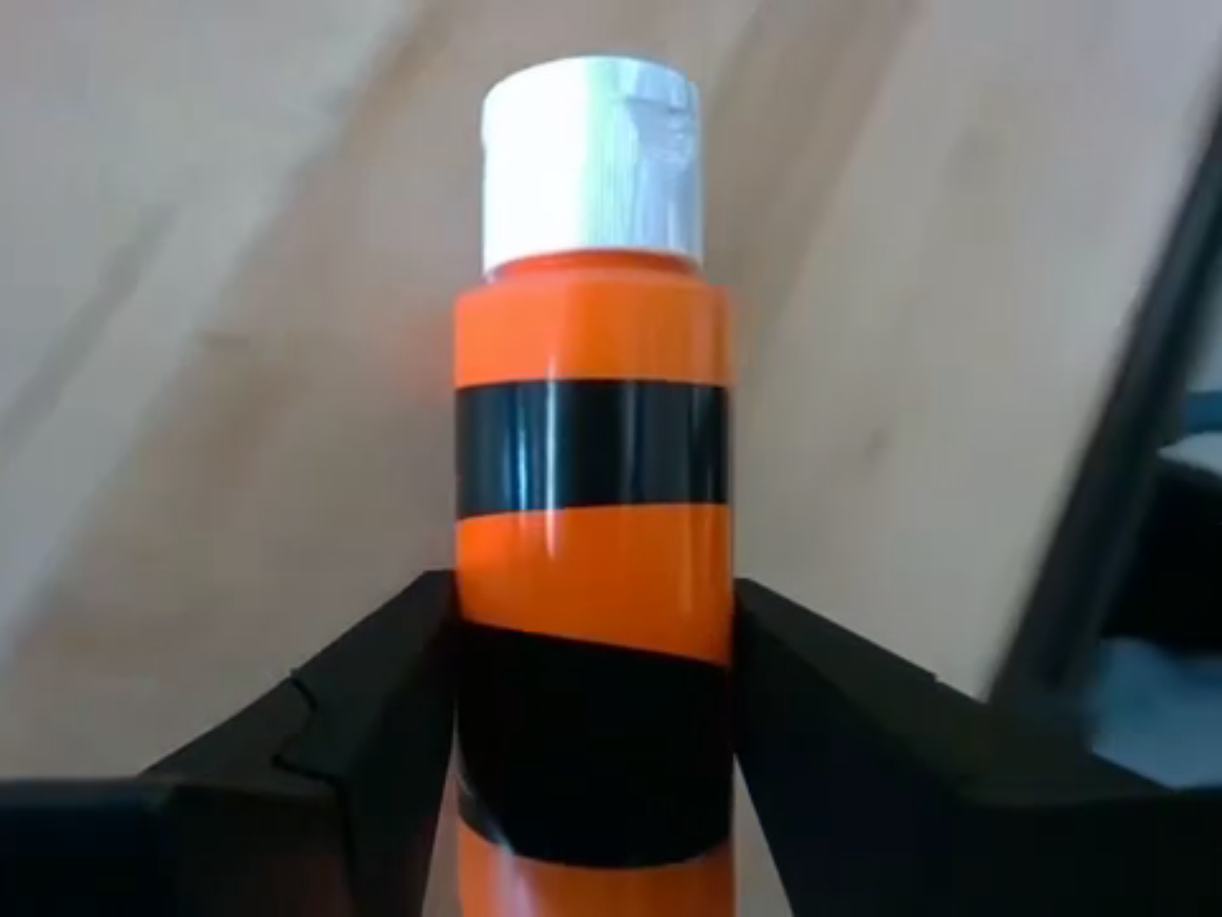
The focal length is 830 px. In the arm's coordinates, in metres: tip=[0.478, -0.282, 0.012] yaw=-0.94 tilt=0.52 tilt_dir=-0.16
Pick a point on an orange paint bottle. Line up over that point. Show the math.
Orange paint bottle: pixel (594, 383)
Where the gripper would land: (587, 610)
Gap right in the image ≈ -0.011 m
Gap up in the image ≈ 0.027 m
Image right, in the arm's axes = (cos(yaw), sin(yaw)) = (cos(-0.94), sin(-0.94)) = (0.590, -0.808)
Image up, in the arm's axes = (-sin(yaw), cos(yaw)) = (0.808, 0.590)
Move = gap right × image right + gap up × image up = -0.011 × (0.590, -0.808) + 0.027 × (0.808, 0.590) = (0.015, 0.025) m
Target = tip + move = (0.478, -0.282) + (0.015, 0.025) = (0.493, -0.257) m
Length of the move = √(0.015² + 0.025²) = 0.029 m
Lined up to begin with (within 0.02 m)? 0.029 ≥ 0.02, so no
